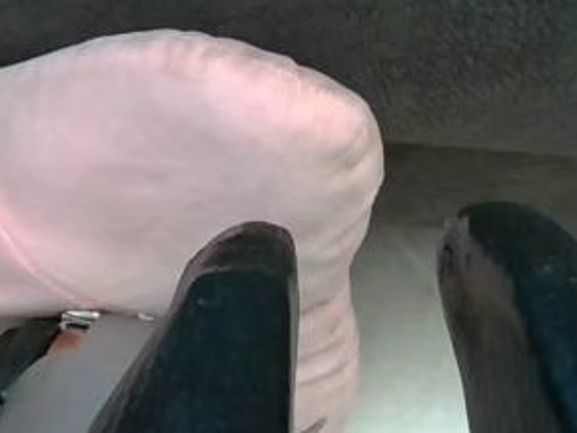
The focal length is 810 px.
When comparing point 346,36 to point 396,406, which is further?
point 396,406

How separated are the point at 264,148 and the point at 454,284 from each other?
0.160 m

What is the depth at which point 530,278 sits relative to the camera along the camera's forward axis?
0.238ft

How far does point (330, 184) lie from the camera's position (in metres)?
0.262

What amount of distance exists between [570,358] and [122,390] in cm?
3.6

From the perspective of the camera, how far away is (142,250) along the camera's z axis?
261 millimetres

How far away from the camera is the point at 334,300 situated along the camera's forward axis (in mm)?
323

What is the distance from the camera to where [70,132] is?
0.838ft

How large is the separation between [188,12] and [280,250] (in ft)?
0.628

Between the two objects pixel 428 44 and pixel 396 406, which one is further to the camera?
pixel 396 406

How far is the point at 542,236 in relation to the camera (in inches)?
3.11

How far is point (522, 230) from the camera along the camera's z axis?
0.081 m

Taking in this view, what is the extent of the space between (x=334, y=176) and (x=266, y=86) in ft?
0.122

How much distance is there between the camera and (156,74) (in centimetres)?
25.0

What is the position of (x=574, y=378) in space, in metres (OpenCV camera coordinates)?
(0.022, 0.013, 0.063)

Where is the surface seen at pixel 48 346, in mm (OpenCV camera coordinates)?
(-78, 42, 256)

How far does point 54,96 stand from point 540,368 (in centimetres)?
22.2

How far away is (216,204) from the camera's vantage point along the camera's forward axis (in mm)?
257

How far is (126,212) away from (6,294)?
50 millimetres

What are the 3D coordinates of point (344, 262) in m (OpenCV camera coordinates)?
(0.020, 0.017, 0.301)
